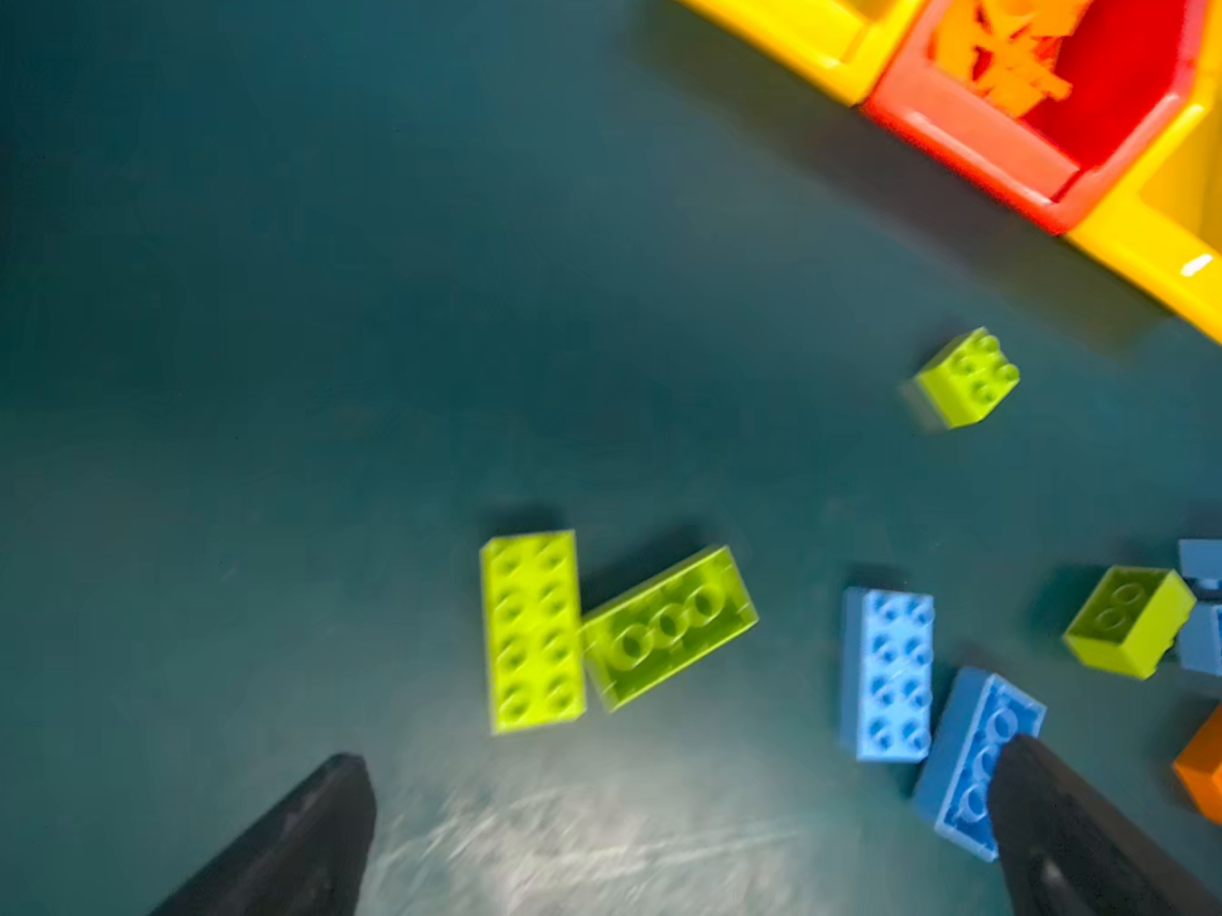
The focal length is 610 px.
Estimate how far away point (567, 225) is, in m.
0.269
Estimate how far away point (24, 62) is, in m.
0.226
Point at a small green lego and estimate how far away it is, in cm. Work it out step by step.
Location: (968, 374)
Endpoints: (932, 405), (1003, 354)
Size in the image = sqrt((1003 - 932)^2 + (405 - 354)^2) = 87 px
True size: about 4.1 cm
Depth = focal length * true size / size in the image = 610 * 4.1 / 87 = 28.7 cm
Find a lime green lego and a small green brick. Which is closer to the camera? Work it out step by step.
Lime green lego: pixel (685, 612), depth: about 23.8 cm
Small green brick: pixel (1138, 608), depth: about 29.0 cm
Comparison: 23.8 < 29.0
Closer to the camera: lime green lego
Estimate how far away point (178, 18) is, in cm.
24.1
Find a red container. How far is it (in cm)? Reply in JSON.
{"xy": [1053, 159], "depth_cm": 28.5}
